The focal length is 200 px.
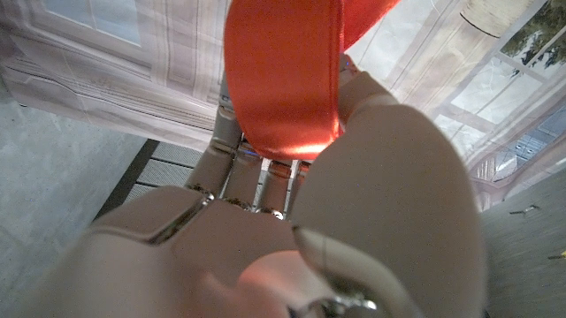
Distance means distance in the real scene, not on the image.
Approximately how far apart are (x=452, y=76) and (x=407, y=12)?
188mm

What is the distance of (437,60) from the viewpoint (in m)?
0.433

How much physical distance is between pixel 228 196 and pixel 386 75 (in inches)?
19.03

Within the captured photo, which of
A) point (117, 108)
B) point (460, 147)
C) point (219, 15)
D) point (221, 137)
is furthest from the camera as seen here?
point (460, 147)

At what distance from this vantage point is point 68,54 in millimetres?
440

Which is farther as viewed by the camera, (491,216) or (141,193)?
(491,216)

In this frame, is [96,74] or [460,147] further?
[460,147]

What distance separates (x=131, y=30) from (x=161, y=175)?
106.6 cm

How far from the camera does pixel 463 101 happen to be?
0.494 metres

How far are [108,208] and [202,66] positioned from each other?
1062 millimetres

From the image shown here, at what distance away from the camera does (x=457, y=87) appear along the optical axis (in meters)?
0.472

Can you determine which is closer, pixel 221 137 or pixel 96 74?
pixel 221 137

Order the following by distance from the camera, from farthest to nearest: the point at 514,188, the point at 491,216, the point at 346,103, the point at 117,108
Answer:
the point at 491,216 → the point at 514,188 → the point at 117,108 → the point at 346,103

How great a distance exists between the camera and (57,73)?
0.469 m

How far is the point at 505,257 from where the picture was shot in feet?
4.809

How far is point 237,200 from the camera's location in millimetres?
106

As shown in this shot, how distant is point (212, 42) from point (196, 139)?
255 mm

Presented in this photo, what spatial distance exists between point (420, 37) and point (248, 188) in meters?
0.491

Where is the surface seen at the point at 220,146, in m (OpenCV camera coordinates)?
(-0.036, -0.010, 0.109)

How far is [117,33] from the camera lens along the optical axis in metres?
0.411

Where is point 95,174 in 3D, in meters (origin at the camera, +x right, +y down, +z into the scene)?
(-0.913, 0.037, 0.937)

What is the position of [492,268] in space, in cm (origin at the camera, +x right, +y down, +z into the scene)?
(158.9, 73.5, 151.6)

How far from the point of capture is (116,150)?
41.78 inches
